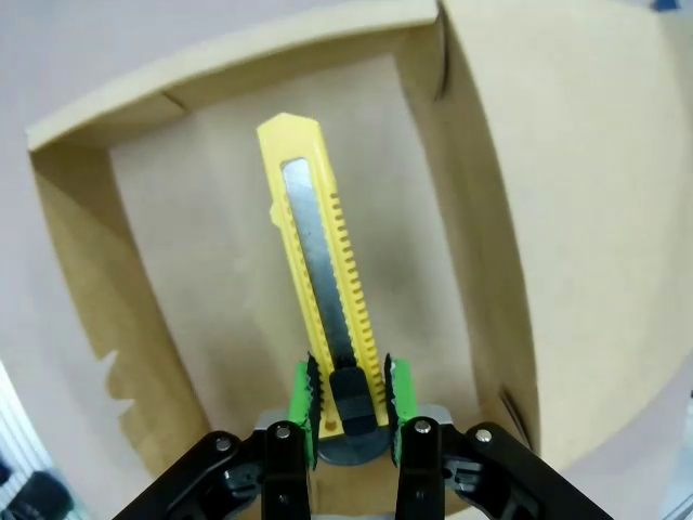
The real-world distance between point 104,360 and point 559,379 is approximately 204 mm.
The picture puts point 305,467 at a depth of 89 mm.
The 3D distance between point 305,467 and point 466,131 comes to 143 mm.
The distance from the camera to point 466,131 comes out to 159 mm.
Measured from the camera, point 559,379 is 159 mm away.
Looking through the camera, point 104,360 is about 148 mm away.
